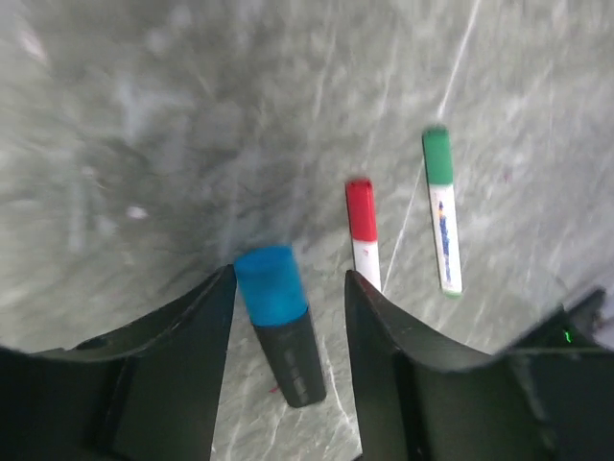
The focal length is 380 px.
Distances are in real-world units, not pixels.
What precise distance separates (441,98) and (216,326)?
153 mm

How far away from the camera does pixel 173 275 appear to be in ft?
0.489

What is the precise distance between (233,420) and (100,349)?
157mm

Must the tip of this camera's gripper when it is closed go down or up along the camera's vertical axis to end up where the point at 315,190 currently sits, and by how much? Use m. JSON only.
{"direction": "up", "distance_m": 0.037}

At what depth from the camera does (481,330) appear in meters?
0.325

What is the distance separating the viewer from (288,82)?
142 millimetres

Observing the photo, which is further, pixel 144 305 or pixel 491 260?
pixel 491 260

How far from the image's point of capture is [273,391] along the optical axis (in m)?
0.211

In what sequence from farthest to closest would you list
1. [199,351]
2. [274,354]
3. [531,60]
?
[531,60] > [274,354] > [199,351]

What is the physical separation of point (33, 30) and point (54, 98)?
0.056 feet

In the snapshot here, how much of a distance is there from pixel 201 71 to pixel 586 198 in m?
0.351

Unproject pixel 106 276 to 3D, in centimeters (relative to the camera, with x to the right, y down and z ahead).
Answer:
(-7.2, 1.6, 13.5)

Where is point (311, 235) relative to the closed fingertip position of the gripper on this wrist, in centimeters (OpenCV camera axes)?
(0.9, -1.6, 2.9)

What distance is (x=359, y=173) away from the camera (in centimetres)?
17.8

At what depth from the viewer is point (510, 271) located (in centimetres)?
30.8

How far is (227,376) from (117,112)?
13.1 centimetres

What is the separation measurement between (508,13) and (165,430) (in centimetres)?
22.9

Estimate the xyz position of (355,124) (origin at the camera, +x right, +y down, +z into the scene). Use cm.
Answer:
(2.2, -4.8, 16.6)

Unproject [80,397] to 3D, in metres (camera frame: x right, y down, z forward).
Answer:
(-0.031, 0.022, 0.051)

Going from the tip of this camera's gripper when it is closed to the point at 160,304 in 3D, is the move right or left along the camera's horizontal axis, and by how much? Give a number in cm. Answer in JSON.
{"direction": "left", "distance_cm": 5.3}

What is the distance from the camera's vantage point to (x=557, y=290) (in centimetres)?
38.5

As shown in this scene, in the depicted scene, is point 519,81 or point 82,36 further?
point 519,81

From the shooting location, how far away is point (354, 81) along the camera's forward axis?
0.156m

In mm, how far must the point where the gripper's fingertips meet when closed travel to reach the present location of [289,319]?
27

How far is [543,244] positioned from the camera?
320 mm

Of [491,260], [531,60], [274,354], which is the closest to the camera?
[274,354]

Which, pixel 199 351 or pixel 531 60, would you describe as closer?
pixel 199 351
